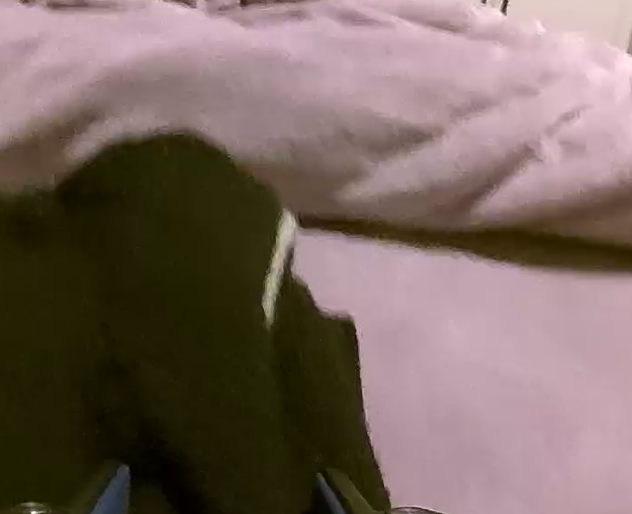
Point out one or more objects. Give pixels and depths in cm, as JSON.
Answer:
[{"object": "rumpled pink duvet", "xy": [302, 103], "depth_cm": 41.3}]

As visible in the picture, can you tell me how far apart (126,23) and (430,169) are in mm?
245

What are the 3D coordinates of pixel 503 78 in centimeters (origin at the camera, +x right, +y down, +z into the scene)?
(13.6, -12.8, 46.0)

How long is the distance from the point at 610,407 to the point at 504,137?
0.654ft

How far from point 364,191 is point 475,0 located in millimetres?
1664

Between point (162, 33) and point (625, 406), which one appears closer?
point (625, 406)

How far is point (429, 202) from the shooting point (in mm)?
432

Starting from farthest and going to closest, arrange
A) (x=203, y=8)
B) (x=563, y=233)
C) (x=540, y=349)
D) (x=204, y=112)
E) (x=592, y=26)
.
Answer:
(x=592, y=26) → (x=203, y=8) → (x=563, y=233) → (x=204, y=112) → (x=540, y=349)

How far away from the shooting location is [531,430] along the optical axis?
289mm

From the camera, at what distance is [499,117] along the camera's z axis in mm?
444

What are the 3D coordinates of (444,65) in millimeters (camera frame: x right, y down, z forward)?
(92, -134, 452)

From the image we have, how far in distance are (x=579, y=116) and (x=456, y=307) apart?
0.633 feet

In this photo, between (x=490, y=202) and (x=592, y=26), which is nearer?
(x=490, y=202)

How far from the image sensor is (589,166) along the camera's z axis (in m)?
0.439

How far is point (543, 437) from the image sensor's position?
28.5 centimetres

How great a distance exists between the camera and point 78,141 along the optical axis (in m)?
0.395

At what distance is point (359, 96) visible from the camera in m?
0.422

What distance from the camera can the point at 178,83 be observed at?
405 mm
